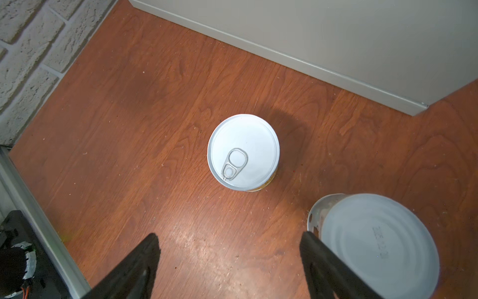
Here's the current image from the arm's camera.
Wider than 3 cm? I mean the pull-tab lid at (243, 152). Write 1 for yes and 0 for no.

1

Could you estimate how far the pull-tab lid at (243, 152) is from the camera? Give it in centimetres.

17.3

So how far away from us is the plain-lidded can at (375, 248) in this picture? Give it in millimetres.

129

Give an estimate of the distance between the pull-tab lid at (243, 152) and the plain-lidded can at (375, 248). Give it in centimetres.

12.7

